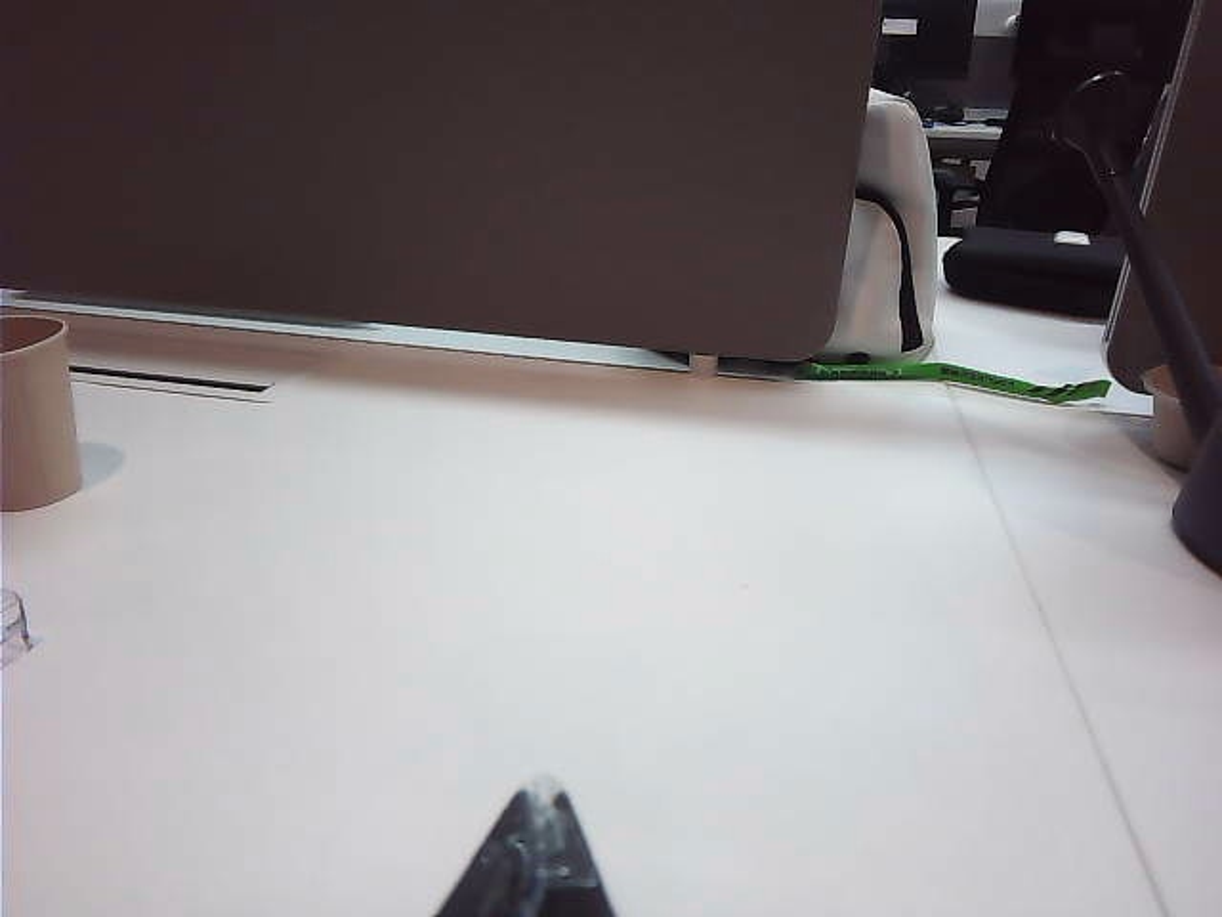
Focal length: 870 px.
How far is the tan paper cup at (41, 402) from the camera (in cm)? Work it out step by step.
Real size ≈ 10.7 cm
Endpoints: (41, 318), (41, 505)
Apparent size = 505 - 318 = 187 px
Depth = focal length * real size / apparent size = 870 * 10.7 / 187 = 49.8 cm
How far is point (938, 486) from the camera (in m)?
0.552
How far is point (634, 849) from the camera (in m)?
0.293
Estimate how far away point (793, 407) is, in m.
0.665
